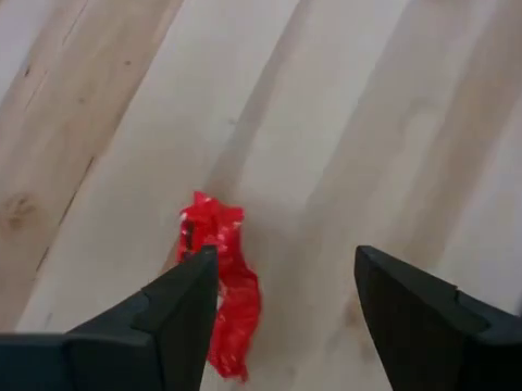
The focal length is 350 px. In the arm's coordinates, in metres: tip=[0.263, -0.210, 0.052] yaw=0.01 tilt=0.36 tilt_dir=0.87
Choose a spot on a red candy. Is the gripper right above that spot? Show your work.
Red candy: pixel (211, 221)
Where the gripper would land: (250, 231)
Gap right in the picture ≈ -0.020 m
Gap up in the picture ≈ 0.008 m
Picture right, in the arm's axes = (cos(yaw), sin(yaw)) = (cos(0.01), sin(0.01)) = (1.000, 0.010)
Picture up, in the arm's axes = (-sin(yaw), cos(yaw)) = (-0.010, 1.000)
Move = gap right · picture right + gap up · picture up = -0.020 · (1.000, 0.010) + 0.008 · (-0.010, 1.000) = (-0.020, 0.008) m
Target = tip + move = (0.263, -0.210) + (-0.020, 0.008) = (0.243, -0.202) m
Length of the move = √((-0.020)² + 0.008²) = 0.022 m
Lined up (within 0.02 m)? 0.022 ≥ 0.02, so no
